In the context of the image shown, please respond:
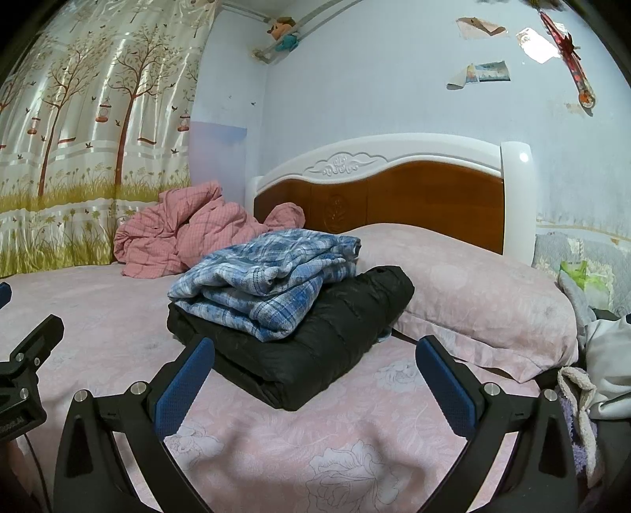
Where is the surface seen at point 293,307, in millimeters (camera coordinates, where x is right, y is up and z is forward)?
(-21, -40, 236)

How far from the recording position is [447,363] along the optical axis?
80mm

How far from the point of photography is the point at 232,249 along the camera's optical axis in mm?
385

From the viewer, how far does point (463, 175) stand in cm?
60.5

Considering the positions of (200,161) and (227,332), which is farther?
(200,161)

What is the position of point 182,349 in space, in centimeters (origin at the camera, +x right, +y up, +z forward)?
(-20.8, -13.0, 32.5)

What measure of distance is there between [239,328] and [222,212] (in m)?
0.701

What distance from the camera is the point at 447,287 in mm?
309

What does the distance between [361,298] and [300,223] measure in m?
0.787

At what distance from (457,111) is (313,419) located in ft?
3.113

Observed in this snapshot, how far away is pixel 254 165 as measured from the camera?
4.812 ft

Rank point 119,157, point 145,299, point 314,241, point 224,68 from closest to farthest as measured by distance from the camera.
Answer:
point 314,241
point 145,299
point 119,157
point 224,68

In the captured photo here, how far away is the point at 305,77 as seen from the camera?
110.8cm

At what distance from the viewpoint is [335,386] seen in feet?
0.826

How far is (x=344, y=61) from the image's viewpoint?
2.971ft

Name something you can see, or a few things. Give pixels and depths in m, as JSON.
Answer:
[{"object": "crumpled pink checked quilt", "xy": [178, 233], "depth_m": 0.858}, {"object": "folded black padded jacket", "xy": [335, 334], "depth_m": 0.261}, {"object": "pink pillow", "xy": [474, 283], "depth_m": 0.291}, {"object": "folded blue plaid garment", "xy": [267, 276], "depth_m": 0.222}]

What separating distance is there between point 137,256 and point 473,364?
3.650ft

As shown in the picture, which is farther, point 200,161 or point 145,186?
point 200,161
